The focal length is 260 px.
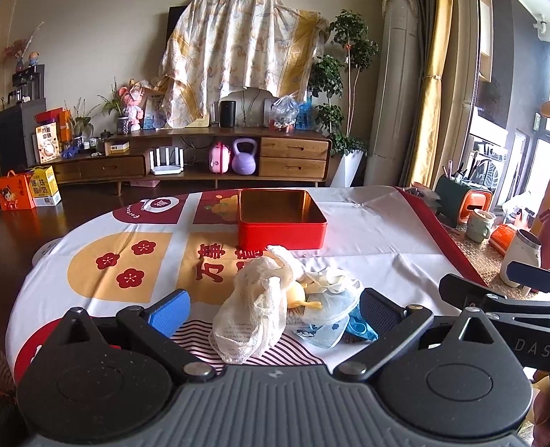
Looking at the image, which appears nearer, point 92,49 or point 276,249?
point 276,249

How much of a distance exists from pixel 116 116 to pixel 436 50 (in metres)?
2.444

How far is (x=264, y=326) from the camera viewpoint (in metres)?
0.299

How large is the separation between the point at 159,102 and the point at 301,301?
6.465 feet

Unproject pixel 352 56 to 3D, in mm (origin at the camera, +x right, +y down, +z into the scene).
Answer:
(566, -1234, 1602)

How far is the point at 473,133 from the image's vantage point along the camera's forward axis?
1.482 metres

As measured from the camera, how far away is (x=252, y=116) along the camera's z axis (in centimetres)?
197.8

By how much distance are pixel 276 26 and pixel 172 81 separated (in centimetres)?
85.3

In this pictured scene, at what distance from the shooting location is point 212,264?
46.8 cm

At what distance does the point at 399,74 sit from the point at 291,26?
0.877 meters

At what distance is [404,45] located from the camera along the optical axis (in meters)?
1.410

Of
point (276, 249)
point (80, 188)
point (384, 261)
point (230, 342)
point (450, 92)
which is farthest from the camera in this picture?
point (80, 188)

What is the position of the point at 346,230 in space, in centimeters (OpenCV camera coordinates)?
(17.4, 1.6, 63.0)

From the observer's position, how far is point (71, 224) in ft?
4.538

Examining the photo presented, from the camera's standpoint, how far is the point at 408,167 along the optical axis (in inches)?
68.44

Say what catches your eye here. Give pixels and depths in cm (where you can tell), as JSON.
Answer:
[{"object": "small pale-yellow soft toy", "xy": [297, 294], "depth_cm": 35.2}, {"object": "table", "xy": [366, 240], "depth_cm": 59.7}, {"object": "crumpled white mesh net bag", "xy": [250, 310]}, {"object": "light-blue printed cloth mask", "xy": [327, 331], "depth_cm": 33.0}]

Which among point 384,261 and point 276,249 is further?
point 384,261

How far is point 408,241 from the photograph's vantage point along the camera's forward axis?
0.603 meters
